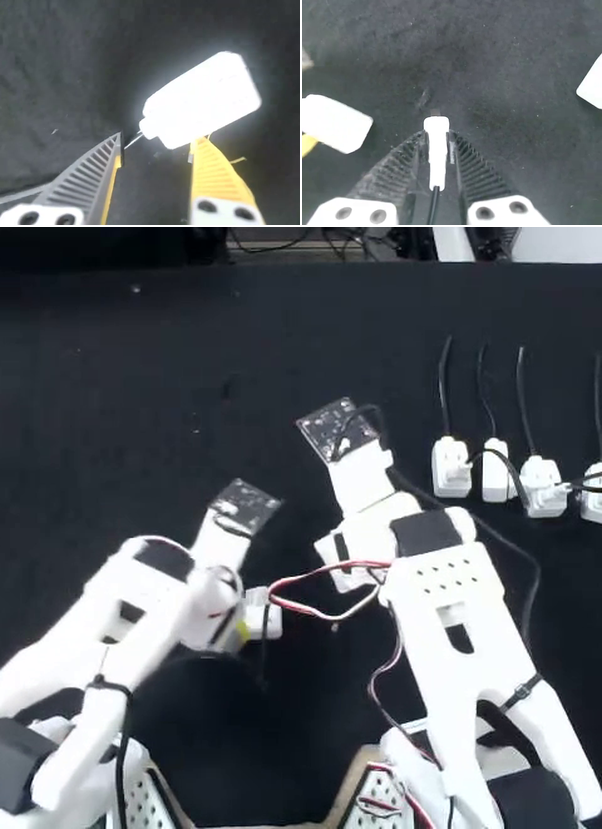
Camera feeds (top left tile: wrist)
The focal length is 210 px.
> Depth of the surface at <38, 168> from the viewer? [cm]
Looks like 14.2 cm.
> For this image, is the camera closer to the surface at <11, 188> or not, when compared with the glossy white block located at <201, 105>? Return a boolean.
False
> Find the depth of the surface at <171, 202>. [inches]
That's 5.9 in.
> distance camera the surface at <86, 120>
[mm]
The surface at <86, 120> sits about 131 mm away.
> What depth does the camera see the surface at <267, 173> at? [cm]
14.2 cm from the camera.
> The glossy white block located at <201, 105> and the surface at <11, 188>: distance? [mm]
Just about 139 mm.
